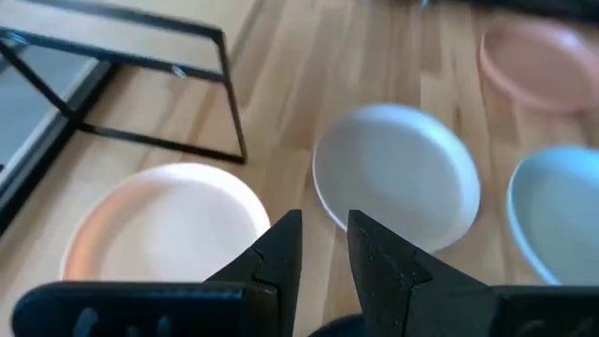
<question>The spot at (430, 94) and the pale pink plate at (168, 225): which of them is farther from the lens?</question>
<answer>The spot at (430, 94)</answer>
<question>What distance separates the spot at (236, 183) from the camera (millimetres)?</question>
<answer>320 mm</answer>
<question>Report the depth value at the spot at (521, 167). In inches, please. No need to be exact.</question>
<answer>14 in</answer>
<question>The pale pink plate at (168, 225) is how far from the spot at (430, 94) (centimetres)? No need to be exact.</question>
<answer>38 cm</answer>
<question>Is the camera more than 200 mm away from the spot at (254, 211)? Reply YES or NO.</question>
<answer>YES</answer>
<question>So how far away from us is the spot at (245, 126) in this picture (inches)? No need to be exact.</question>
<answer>15 in</answer>
